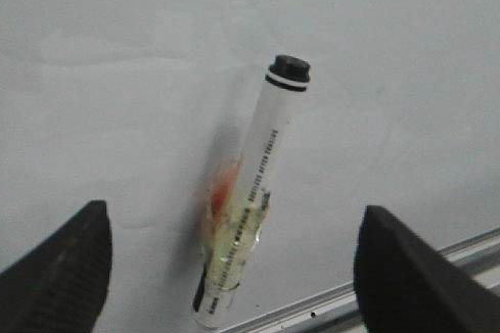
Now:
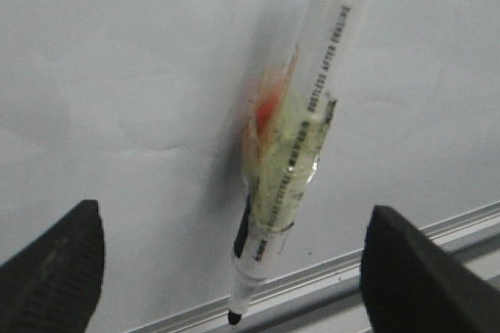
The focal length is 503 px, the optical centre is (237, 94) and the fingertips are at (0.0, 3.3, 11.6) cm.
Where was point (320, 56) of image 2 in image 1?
[257, 163]
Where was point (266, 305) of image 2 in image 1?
out of view
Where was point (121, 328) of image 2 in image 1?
out of view
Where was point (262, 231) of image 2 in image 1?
[214, 290]
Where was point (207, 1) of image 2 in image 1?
[176, 122]
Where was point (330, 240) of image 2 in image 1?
[274, 294]
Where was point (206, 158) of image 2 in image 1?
[172, 233]
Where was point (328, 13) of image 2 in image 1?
[263, 134]
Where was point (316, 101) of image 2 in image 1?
[255, 194]
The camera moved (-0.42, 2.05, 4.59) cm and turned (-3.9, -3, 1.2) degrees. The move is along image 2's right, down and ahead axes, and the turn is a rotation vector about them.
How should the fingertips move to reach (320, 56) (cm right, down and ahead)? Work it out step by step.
Match in image 1: (257, 163)
Lens distortion: small
Corrected for the turn = (257, 163) rotated by (3.9, 3, -1.2) degrees = (284, 128)
Parallax in y = 128 - 56 = 72 px
Pixels from centre = 128 - 94 = 34 px
Depth = (focal length * move down - pixels from centre * move ahead) / parallax = (503 * 2.05 - 34 * 4.59) / 72 = (1031.15 - 156.06) / 72 = 875.09 / 72 = 12.2 cm
Right of the camera = (x - centre x) * depth / focal length = (320 - 237) * 12.2 / 503 = 2.0 cm
Down from the camera = (y - centre y) * depth / focal length = (56 - 94) * 12.2 / 503 = -0.9 cm
From the fingertips = (right, down, depth) - fingertips = (2.0, -0.9, 12.2) - (0.0, 3.3, 11.6) = (2.0, -4.2, 0.6) cm
Between the fingers? no
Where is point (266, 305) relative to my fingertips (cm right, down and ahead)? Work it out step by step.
Match in image 1: out of view, so can't triangulate
Depth ≈ 18.5 cm
Right of the camera = (x - centre x) * depth / focal length = (266 - 237) * 18.5 / 503 = 1.1 cm
Down from the camera = (y - centre y) * depth / focal length = (305 - 94) * 18.5 / 503 = 7.8 cm
From the fingertips = (right, down, depth) - fingertips = (1.1, 7.8, 18.5) - (0.0, 3.3, 11.6) = (1.1, 4.5, 6.9) cm
Between the fingers? no
